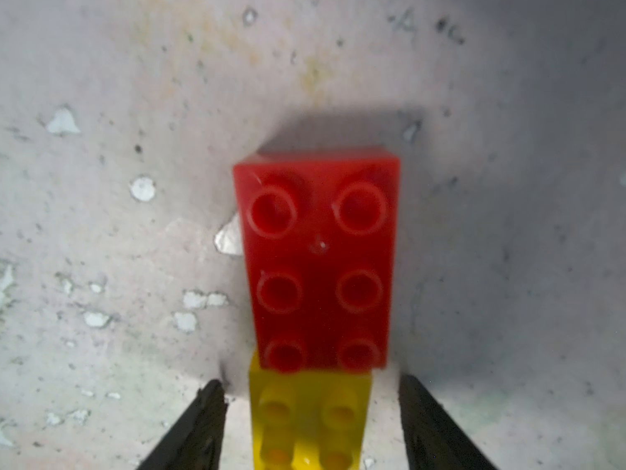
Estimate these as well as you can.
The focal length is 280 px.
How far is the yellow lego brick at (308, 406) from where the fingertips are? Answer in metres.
The distance from the fingertips to the yellow lego brick at (308, 406) is 0.023 m.
